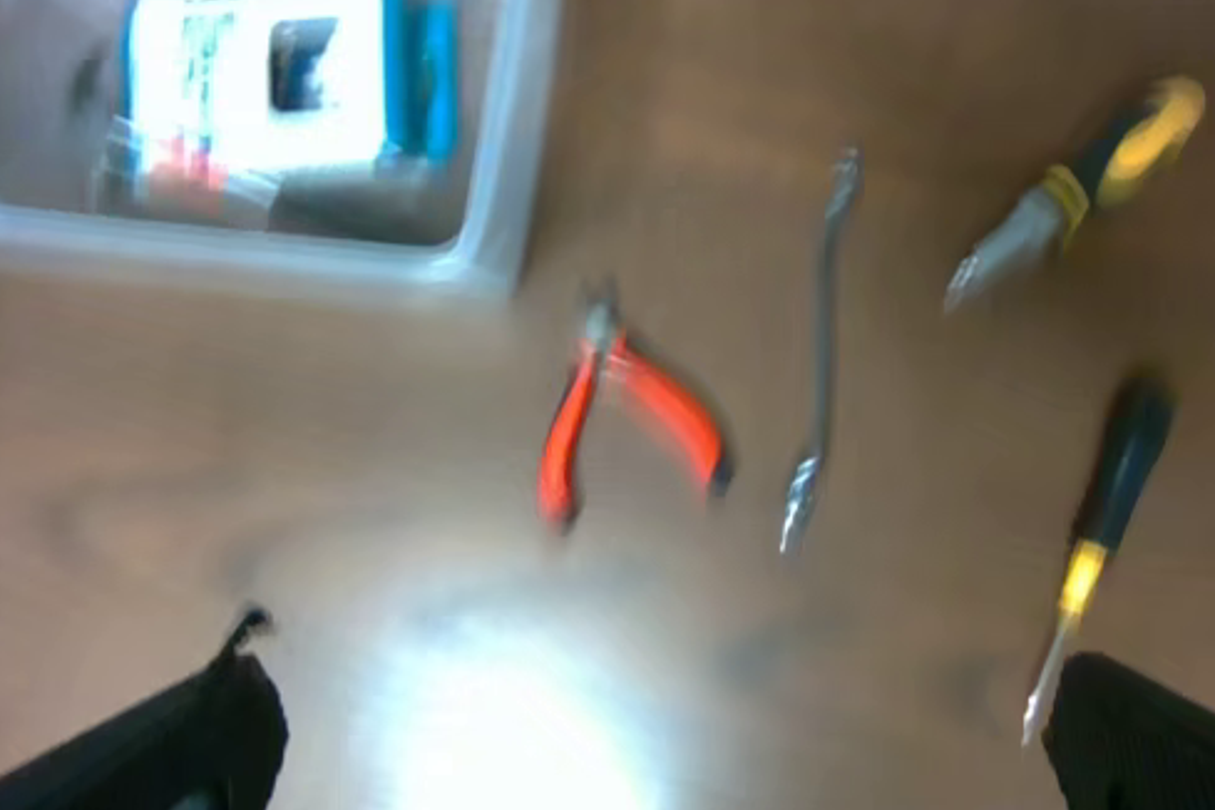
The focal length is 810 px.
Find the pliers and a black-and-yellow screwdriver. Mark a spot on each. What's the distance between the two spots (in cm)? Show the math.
Pliers: at (607, 356), depth ≈ 36.4 cm
Black-and-yellow screwdriver: at (1144, 403), depth ≈ 33.1 cm
Offset in the image plane ≈ 22.5 cm
Depth offset = 36.4 − 33.1 = 3.3 cm
Straight-line distance = √(offset in the image plane² + depth offset²) = √(22.5² + 3.3²) = 22.7 cm
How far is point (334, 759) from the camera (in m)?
0.371
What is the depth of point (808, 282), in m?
0.360
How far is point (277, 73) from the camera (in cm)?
35.4
